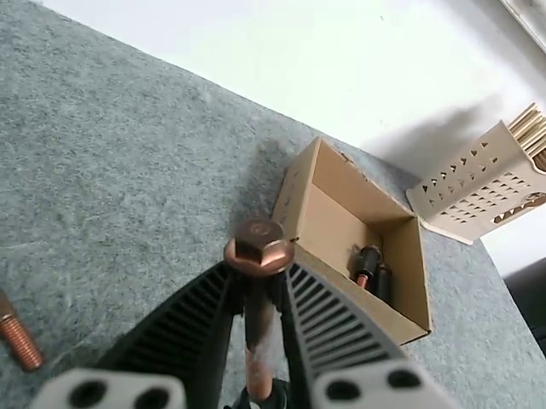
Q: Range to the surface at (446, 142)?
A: I'd say 59.0 centimetres.
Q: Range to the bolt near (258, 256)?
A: I'd say 11.0 centimetres.
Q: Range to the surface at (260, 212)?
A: I'd say 35.6 centimetres.
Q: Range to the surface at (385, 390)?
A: I'd say 7.1 centimetres.
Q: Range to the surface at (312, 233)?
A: I'd say 38.2 centimetres.
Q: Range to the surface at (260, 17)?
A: I'd say 38.0 centimetres.
